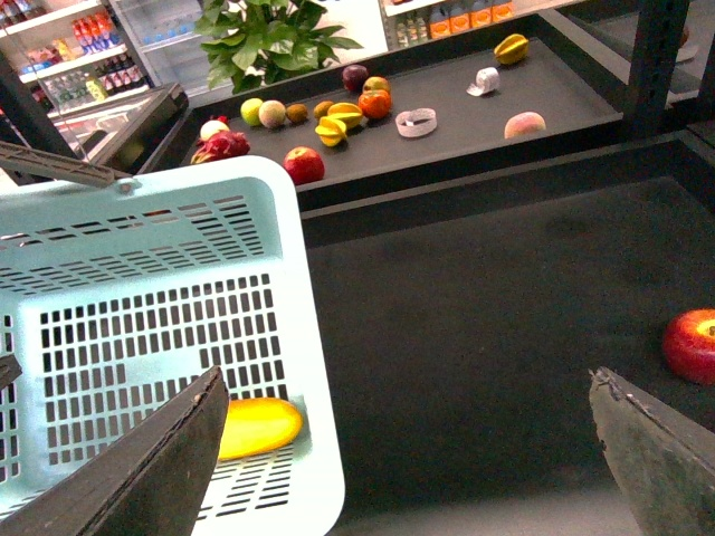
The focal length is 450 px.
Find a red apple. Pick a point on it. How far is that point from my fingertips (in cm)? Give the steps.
Where the fingertips would meet: pixel (392, 373), depth: about 10.0 cm
Red apple: pixel (688, 340), depth: about 48.0 cm
Forward = object depth - fingertip depth = 48.0 - 10.0 = 38.0 cm
Right of the fingertips: about 35.3 cm
Down from the fingertips: about 5.0 cm
Distance = sqrt(forward^2 + right^2 + down^2) = sqrt(38.0^2 + 35.3^2 + 5.0^2) = 52.1 cm
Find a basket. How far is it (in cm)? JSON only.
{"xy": [142, 281], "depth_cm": 51.8}
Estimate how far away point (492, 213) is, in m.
0.789
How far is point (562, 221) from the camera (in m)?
0.731
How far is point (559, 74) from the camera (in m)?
1.122
